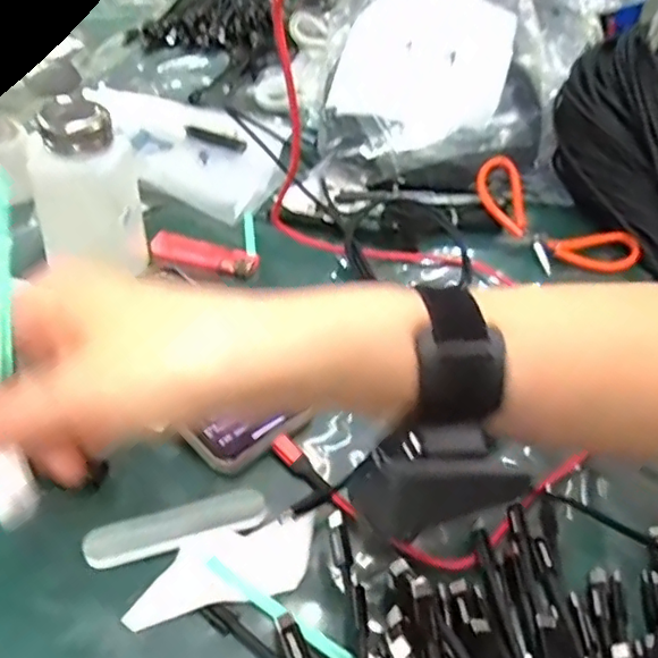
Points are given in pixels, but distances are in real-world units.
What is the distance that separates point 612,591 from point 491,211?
0.321 metres

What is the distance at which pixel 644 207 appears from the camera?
520mm

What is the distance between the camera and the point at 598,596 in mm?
306

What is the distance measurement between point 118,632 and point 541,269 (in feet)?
1.299

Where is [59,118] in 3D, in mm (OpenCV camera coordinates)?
(-160, -125, 381)

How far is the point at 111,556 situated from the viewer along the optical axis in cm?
29.9

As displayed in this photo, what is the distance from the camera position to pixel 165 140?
1.968 ft

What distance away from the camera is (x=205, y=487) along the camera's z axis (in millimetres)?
341

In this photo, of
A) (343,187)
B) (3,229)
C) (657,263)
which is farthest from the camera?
(343,187)

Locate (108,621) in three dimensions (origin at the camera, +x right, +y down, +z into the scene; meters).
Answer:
(-0.097, 0.128, 0.282)

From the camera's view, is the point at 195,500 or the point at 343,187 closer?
the point at 195,500

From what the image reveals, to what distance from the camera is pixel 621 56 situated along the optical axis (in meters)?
0.541

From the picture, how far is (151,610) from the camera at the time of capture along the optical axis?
287 mm

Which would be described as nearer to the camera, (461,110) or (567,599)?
(567,599)

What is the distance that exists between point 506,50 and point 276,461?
1.580 ft

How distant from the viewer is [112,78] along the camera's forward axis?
700 mm

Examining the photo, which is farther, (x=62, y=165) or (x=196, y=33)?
(x=196, y=33)

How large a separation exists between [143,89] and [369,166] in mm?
290

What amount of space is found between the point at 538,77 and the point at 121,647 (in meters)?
0.623

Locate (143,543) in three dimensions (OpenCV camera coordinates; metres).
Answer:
(-0.088, 0.102, 0.305)

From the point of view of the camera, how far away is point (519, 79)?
24.45 inches

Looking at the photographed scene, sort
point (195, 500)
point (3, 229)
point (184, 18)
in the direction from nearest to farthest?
point (3, 229) < point (195, 500) < point (184, 18)

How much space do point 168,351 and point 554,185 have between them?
19.14 inches
